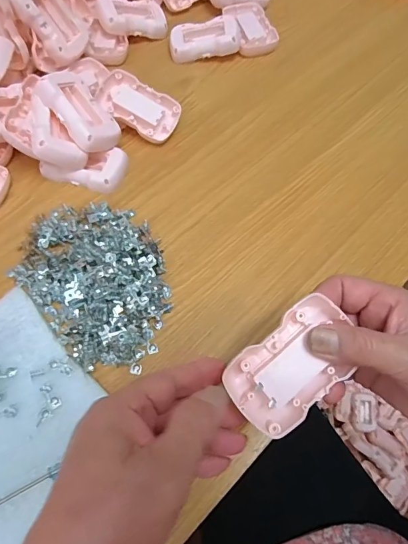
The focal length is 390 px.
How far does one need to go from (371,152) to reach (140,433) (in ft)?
1.332

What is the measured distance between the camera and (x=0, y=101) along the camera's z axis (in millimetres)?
385

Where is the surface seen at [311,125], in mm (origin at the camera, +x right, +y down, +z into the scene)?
(126, -171, 461)

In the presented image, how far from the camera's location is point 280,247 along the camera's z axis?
0.385 meters

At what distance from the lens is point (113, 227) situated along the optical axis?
37.5cm

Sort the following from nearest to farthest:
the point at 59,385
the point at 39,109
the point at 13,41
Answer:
the point at 59,385 < the point at 39,109 < the point at 13,41

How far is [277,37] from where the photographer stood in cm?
51.3

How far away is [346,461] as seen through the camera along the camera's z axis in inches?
18.78

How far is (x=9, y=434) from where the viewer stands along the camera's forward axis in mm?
298

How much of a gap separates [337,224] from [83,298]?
258mm

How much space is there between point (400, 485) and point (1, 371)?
38.70 inches

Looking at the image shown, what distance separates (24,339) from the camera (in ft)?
1.076

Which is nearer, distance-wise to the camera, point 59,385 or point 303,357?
point 303,357

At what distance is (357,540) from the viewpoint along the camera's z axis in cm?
35.2

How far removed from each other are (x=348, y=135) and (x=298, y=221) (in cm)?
14.3

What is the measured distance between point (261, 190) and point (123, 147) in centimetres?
15.8

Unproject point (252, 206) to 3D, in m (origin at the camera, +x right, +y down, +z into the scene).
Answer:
(0.050, -0.068, 0.407)

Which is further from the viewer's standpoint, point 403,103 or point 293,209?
point 403,103

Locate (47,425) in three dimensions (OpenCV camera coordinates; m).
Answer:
(-0.122, 0.118, 0.302)

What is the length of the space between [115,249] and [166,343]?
9.8 cm

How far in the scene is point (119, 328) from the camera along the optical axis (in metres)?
0.333

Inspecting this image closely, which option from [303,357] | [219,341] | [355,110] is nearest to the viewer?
[303,357]

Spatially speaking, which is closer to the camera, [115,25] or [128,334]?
[128,334]
